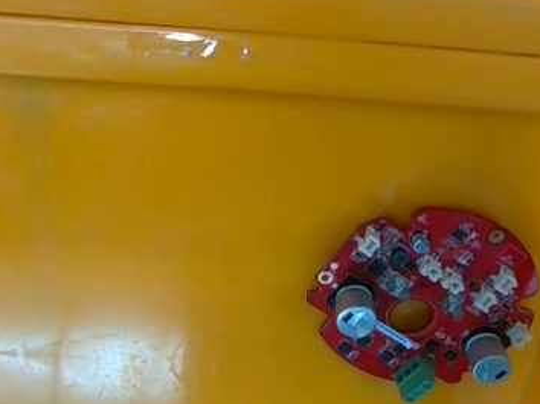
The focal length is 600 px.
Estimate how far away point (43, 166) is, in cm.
23.3
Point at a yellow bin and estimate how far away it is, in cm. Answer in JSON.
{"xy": [138, 64], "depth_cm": 15.7}
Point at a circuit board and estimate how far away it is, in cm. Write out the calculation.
Position in the image: (462, 275)
Opposite edges: (313, 288), (522, 299)
Apparent size = √((522 − 313)² + (299 − 288)²) = 209 px
Real size ≈ 8.7 cm
Depth = focal length × real size / apparent size = 600 × 8.7 / 209 = 25.0 cm
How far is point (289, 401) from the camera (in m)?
0.28
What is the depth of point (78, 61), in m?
0.16
